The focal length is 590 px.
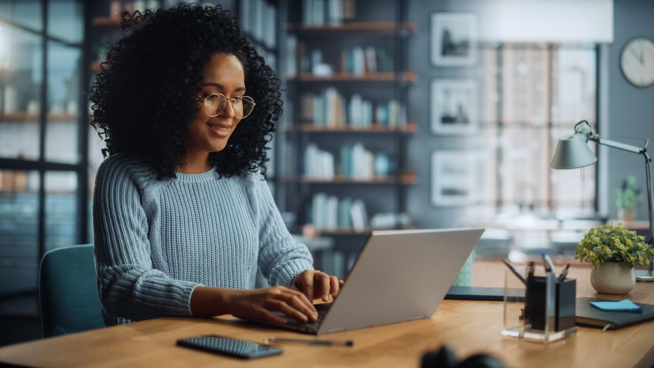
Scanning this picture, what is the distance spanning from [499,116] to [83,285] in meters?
4.85

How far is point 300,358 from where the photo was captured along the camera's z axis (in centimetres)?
86

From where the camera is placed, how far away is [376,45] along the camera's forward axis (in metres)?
5.45

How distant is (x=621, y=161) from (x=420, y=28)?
2184mm

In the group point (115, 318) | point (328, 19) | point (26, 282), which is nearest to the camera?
point (115, 318)

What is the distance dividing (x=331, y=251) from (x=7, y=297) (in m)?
2.92

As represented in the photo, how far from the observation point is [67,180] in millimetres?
3275

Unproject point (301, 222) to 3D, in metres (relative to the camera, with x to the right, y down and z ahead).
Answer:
(-0.22, 0.34, 5.25)

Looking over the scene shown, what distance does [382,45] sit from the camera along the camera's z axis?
5.44m

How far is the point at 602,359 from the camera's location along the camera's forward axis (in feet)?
3.00

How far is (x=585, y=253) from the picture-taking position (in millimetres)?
1551

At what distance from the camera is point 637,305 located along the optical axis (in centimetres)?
127

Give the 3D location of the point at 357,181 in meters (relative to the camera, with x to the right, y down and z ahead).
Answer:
(0.25, -0.02, 5.03)

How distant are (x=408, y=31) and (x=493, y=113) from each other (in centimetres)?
118

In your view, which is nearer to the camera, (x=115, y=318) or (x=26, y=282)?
(x=115, y=318)

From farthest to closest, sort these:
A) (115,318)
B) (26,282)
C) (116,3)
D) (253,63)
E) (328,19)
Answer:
(328,19), (116,3), (26,282), (253,63), (115,318)

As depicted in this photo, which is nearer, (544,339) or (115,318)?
(544,339)

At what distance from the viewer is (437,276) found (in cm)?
112

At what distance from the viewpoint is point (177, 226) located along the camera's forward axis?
4.77 feet

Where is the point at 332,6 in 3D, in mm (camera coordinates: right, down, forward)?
(46, -1533, 5133)

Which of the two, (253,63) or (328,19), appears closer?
(253,63)

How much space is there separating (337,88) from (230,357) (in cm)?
468

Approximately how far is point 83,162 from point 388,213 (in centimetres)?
283
